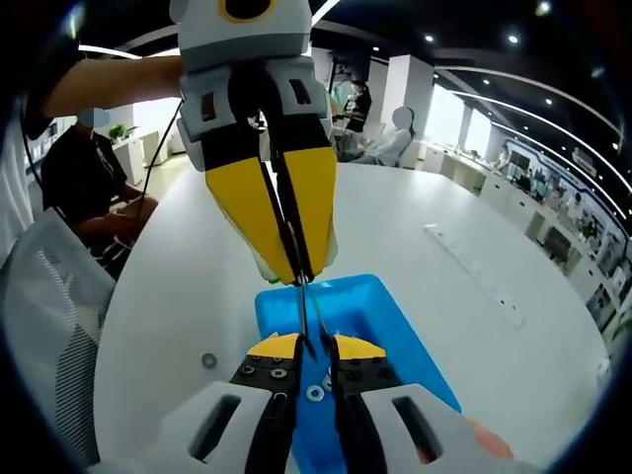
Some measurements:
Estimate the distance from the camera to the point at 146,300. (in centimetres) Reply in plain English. 18.8 cm, roughly.
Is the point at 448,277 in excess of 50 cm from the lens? no
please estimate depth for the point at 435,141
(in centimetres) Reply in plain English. Roughly 373.1 cm from the viewpoint.
